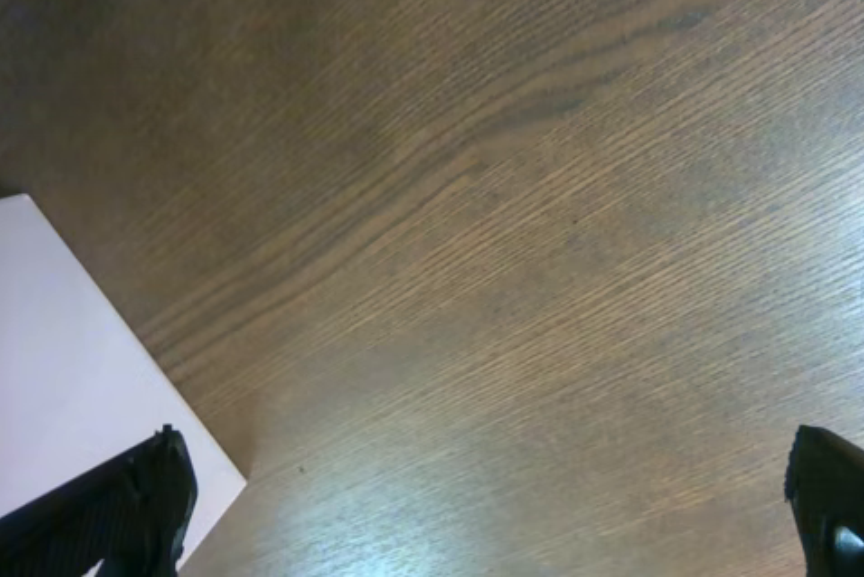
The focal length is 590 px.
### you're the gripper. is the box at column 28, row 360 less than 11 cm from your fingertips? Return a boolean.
false

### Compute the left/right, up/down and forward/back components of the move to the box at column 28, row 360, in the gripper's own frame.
left by 19.4 cm; down by 7.6 cm; forward by 13.4 cm

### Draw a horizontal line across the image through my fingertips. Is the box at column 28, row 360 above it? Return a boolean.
true

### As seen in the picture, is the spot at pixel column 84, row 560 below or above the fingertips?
below

